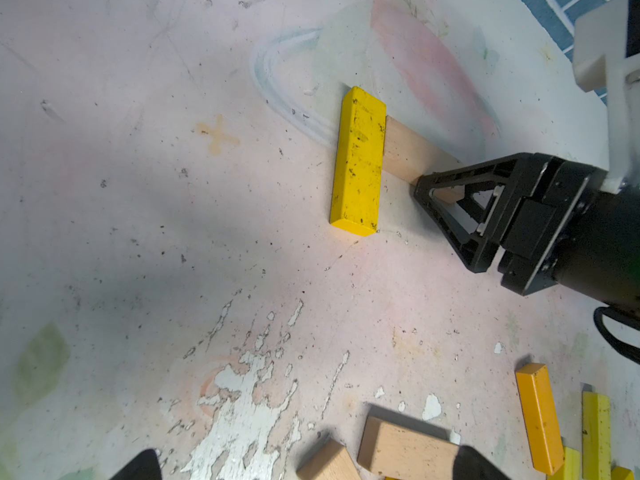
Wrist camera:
The hand-frame displacement from the fingertips to the yellow block at (356, 171) is 0.03 m to the right, 0.06 m up and 0.14 m forward.
In the photo, the yellow plank at (595, 403) is found to the right of the gripper.
Relative to the end effector, the tan plank at (329, 477) falls on the right.
Ignoring sideways offset, the tan plank at (329, 477) is ahead of the fingertips along the tool axis by 0.04 m.
For the fingertips to be even with the yellow plank at (595, 403), the arm must advance 0.18 m.
